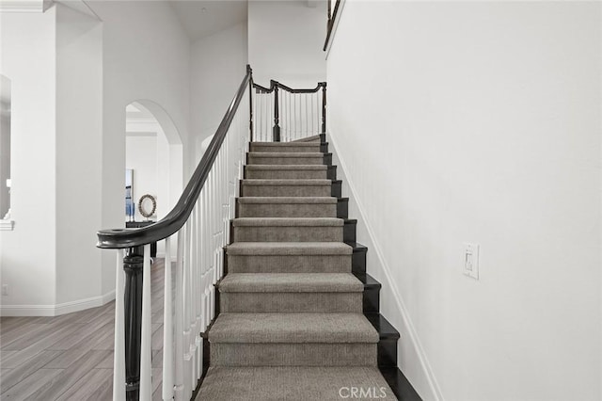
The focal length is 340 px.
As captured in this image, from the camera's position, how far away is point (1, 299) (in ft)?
11.6

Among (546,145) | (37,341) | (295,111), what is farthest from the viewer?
(295,111)

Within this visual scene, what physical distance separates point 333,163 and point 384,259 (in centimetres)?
178

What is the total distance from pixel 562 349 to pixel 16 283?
4.45 meters

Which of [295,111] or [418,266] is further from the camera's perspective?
[295,111]

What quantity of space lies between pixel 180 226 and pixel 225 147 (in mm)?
1251

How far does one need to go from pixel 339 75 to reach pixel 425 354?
2.77 metres

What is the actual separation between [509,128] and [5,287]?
455cm

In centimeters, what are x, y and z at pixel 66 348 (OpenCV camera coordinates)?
(-180, 113, 262)

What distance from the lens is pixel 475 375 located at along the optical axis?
3.62 ft

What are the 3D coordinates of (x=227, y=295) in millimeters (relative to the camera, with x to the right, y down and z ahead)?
(-426, 545, 1974)

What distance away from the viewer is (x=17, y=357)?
97.7 inches

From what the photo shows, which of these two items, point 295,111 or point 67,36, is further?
point 295,111

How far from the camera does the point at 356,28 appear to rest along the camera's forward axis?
265 centimetres

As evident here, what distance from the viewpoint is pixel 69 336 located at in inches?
113

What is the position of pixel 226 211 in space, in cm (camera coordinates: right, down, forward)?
(-54, 8, 245)

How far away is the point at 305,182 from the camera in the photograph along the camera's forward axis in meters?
3.14

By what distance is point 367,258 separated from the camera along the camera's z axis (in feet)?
7.52

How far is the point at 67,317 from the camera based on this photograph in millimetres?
3387

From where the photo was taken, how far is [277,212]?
2893mm

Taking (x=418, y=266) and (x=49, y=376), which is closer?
(x=418, y=266)

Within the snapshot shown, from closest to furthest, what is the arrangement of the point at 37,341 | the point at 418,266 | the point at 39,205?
the point at 418,266, the point at 37,341, the point at 39,205

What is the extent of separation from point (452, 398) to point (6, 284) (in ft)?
13.9
